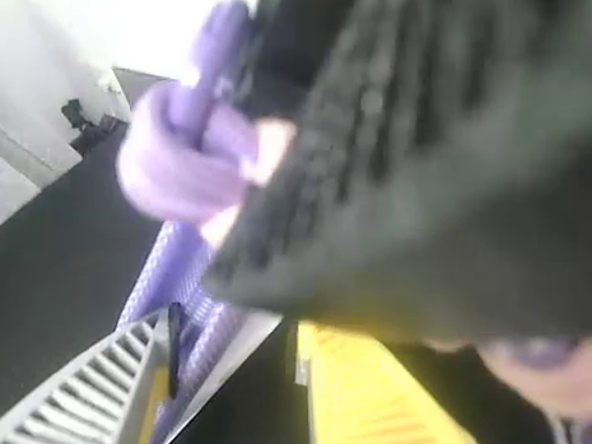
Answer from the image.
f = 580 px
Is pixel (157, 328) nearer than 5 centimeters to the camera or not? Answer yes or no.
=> no
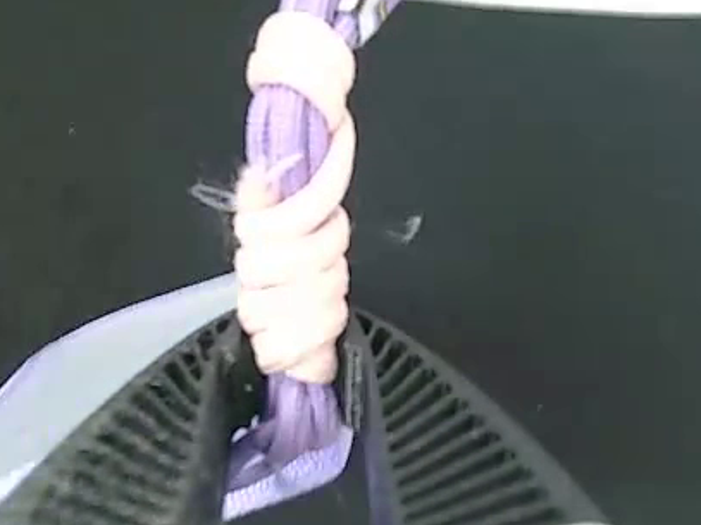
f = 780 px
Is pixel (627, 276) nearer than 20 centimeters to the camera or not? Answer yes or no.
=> no
